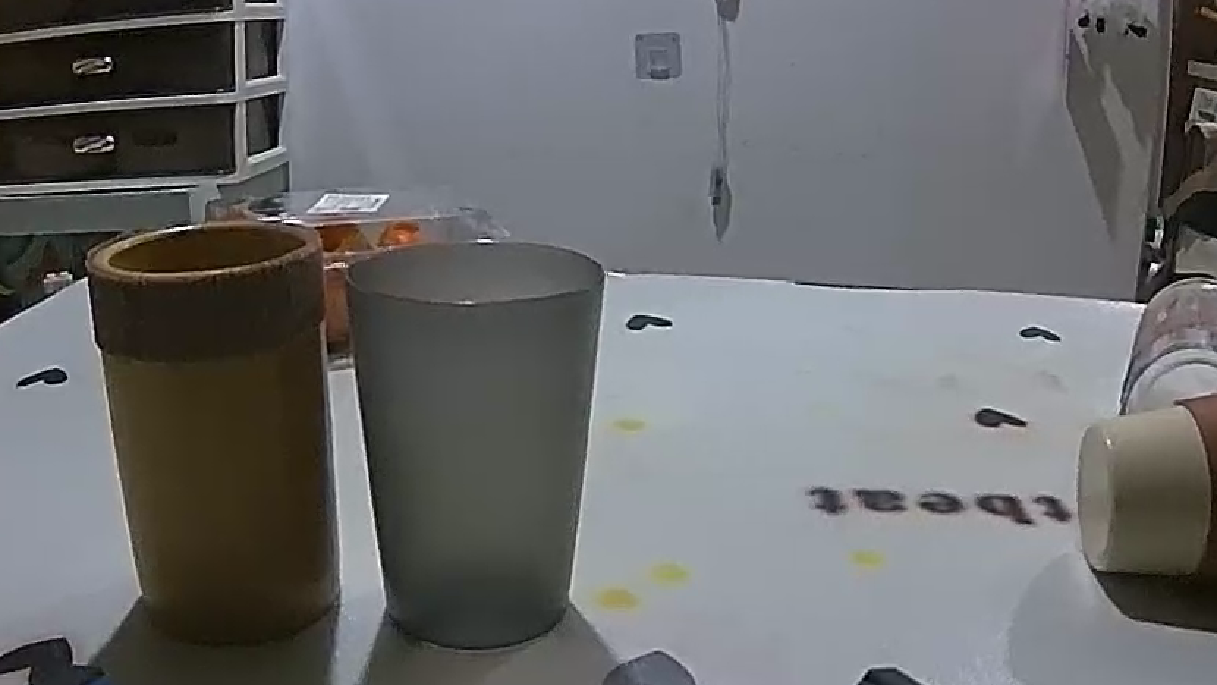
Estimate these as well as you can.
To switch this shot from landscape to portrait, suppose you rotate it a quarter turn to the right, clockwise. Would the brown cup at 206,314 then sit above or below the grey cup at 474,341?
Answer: above
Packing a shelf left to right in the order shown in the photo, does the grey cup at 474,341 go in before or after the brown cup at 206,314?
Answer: after
